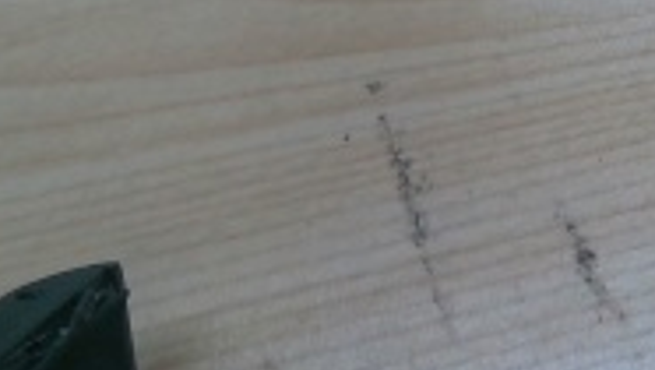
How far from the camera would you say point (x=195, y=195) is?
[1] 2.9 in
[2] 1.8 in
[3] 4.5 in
[3] 4.5 in
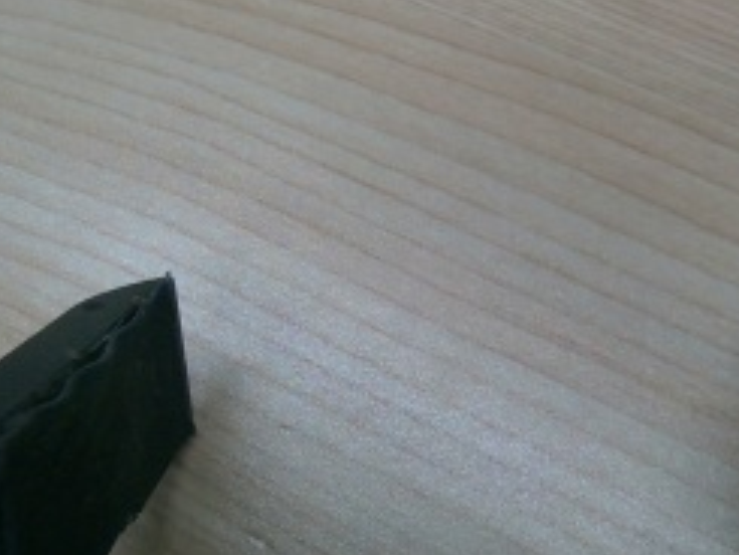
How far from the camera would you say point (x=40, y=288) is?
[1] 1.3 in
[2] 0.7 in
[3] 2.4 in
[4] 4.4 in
[4] 4.4 in
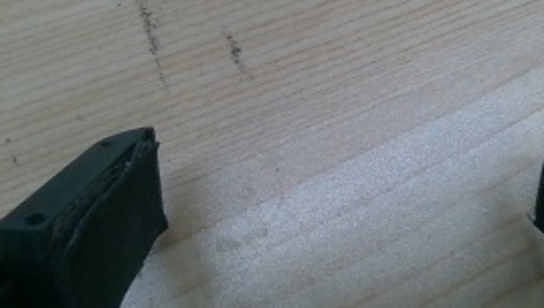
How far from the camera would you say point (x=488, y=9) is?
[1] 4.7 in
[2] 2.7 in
[1] 4.7 in
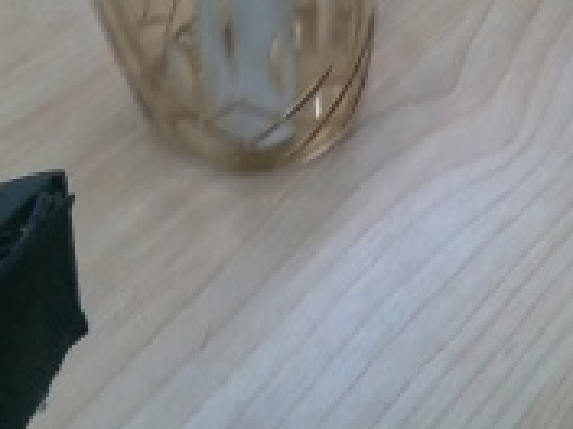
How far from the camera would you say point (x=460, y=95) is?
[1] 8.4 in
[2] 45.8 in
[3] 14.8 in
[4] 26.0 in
[1] 8.4 in
